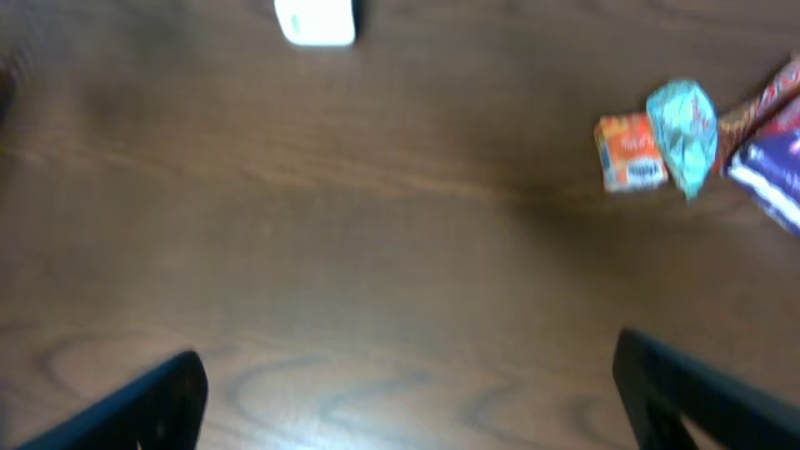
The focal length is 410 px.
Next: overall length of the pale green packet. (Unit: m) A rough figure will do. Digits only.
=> 0.11
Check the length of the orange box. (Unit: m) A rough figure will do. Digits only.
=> 0.08
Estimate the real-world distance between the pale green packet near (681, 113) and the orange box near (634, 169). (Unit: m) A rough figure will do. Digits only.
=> 0.07
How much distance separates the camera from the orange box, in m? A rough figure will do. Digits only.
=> 0.40
